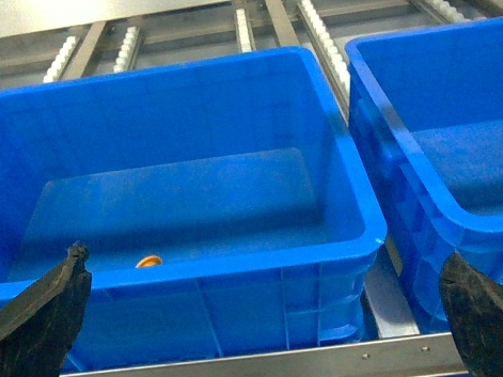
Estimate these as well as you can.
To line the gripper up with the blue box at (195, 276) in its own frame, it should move 3.1 cm to the left and 14.4 cm down.
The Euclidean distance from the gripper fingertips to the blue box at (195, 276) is 21.2 cm.
